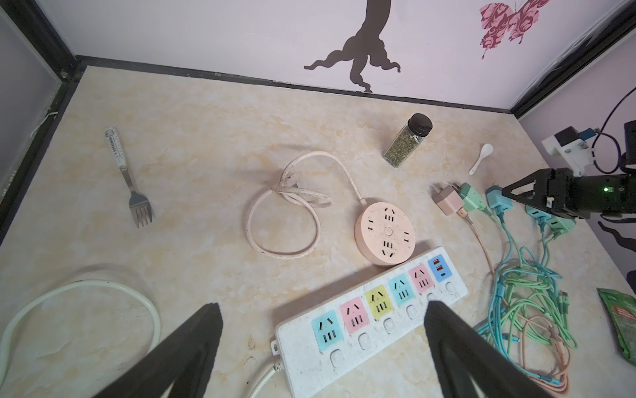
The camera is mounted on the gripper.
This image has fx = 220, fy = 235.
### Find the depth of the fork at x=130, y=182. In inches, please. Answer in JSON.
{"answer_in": 13.0}

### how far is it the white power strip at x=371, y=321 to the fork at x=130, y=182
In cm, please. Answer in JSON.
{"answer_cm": 39.5}

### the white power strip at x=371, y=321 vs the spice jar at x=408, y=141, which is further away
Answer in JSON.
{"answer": "spice jar"}

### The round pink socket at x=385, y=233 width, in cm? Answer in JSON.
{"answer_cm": 10.6}

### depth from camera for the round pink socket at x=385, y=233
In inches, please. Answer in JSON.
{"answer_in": 14.6}

